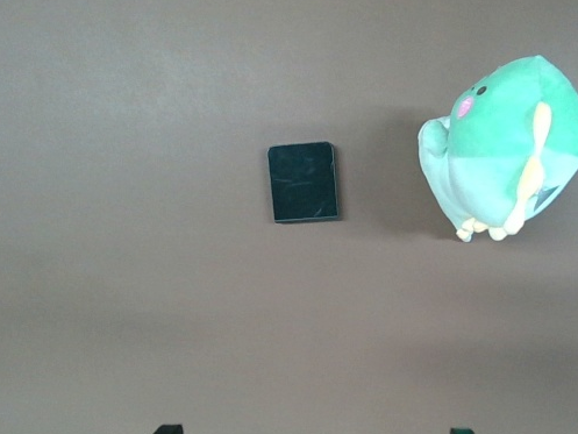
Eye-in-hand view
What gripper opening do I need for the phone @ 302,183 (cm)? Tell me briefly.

Close to 7.6 cm.

